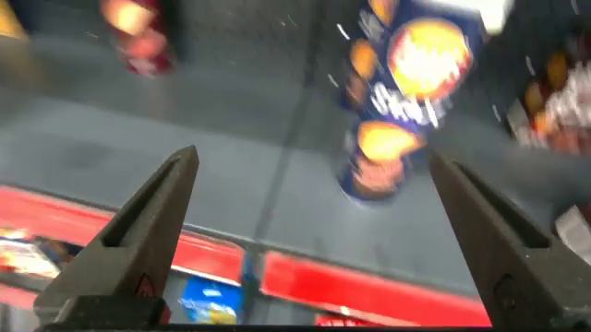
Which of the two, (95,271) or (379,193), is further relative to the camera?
(379,193)

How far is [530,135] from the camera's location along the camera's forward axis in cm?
38.2

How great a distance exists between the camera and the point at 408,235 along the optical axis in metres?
0.295

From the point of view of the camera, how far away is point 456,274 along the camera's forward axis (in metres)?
0.271

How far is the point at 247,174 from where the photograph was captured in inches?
13.02

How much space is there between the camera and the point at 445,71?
20.3 centimetres

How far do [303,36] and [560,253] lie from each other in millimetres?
403

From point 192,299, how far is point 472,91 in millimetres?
558

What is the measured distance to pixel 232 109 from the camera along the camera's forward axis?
1.308 feet

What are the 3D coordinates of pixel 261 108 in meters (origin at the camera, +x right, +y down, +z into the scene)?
(-0.044, -0.078, 0.405)

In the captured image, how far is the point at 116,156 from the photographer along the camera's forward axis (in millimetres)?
333

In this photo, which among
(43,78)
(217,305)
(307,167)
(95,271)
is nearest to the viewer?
(95,271)

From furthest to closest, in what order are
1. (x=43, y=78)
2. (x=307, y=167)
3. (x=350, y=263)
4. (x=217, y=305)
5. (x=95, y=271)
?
(x=217, y=305) > (x=43, y=78) > (x=307, y=167) > (x=350, y=263) > (x=95, y=271)

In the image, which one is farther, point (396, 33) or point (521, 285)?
point (396, 33)

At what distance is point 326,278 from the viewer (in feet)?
0.886

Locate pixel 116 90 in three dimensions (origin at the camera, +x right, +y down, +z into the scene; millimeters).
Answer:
(-241, -103, 406)

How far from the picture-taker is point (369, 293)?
26.8cm

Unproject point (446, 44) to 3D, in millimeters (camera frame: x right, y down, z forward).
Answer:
(98, -78, 192)

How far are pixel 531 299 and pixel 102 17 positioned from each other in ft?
1.976

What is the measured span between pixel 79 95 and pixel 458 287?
49.1 centimetres

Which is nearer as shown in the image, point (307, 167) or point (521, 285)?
point (521, 285)

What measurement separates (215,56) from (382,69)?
325mm

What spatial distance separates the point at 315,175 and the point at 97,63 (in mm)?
372
